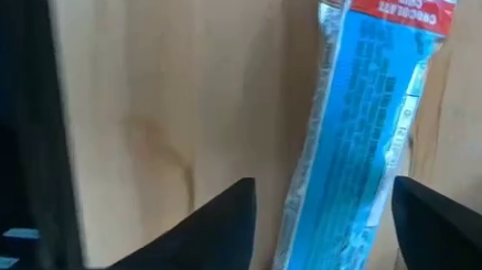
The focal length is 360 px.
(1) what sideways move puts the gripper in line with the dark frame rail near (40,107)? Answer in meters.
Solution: Maybe 0.112 metres left.
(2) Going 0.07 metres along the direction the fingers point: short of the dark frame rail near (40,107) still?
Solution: no
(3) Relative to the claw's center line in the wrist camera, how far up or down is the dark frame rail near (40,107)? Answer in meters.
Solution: That's 0.014 metres up, gripper frame.
